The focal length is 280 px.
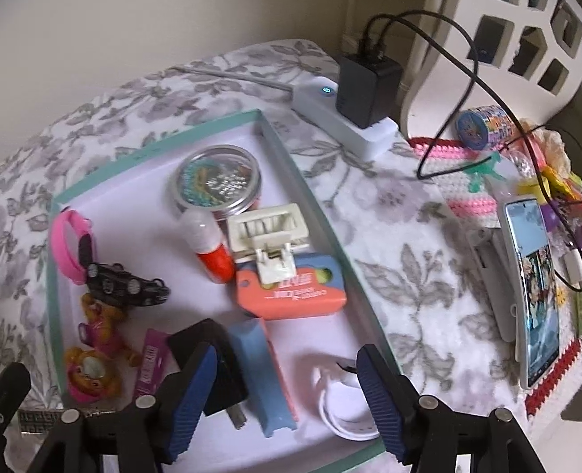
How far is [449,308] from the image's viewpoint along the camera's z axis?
7.55 inches

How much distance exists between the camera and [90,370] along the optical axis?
0.13m

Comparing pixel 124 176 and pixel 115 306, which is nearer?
pixel 115 306

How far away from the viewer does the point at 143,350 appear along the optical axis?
16.1cm

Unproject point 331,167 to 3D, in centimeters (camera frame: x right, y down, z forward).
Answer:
(3.8, -6.6, 25.4)

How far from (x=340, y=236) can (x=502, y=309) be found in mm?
165

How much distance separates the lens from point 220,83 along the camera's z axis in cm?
32.4

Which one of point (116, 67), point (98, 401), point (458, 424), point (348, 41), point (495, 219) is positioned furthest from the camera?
point (348, 41)

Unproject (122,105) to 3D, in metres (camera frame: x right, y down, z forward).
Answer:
(-0.241, -0.203, 0.317)

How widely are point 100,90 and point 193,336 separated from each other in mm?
464

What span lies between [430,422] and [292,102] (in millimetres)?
315

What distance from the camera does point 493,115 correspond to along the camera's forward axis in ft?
0.83

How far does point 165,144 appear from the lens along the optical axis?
236 mm

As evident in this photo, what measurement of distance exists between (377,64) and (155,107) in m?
0.27

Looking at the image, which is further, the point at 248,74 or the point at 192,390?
the point at 248,74

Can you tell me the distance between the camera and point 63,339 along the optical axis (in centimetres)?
15.5

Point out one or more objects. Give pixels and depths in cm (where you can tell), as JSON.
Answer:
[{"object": "red glue bottle", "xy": [212, 251], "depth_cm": 15.0}, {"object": "orange case", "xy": [290, 291], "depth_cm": 17.2}, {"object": "black block", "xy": [216, 363]}, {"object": "white clip", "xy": [270, 233]}, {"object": "teal-rimmed white tray", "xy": [310, 210], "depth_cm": 21.3}, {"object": "power strip", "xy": [358, 136], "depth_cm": 24.5}]

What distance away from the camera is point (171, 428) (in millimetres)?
58
